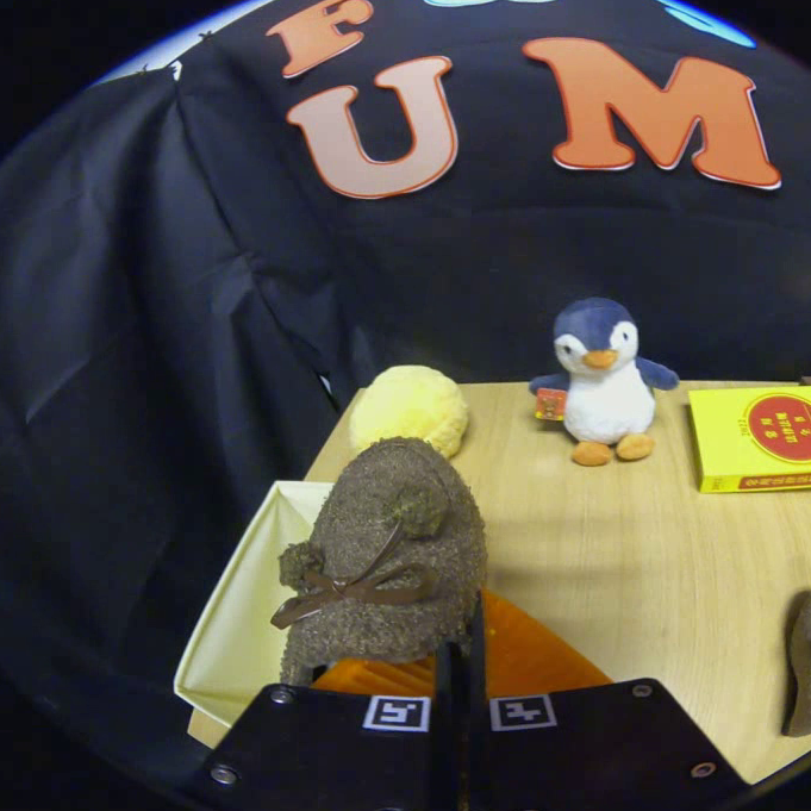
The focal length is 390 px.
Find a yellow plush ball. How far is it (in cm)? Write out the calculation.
Position in the image: (410, 406)
Edge pixels: (352, 408), (470, 413)
Apparent size = √((470 − 352)² + (413 − 408)²) = 118 px
Actual size ≈ 15.5 cm
Depth = focal length × actual size / apparent size = 390 × 15.5 / 118 = 51.2 cm
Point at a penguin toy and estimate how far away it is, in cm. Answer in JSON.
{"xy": [604, 382], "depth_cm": 43.4}
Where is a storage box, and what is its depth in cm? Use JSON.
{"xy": [231, 609], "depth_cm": 26.1}
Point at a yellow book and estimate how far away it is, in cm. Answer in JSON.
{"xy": [779, 435], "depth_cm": 37.7}
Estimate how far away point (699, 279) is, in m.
0.49
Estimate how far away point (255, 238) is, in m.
0.65
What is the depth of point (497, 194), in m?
0.49
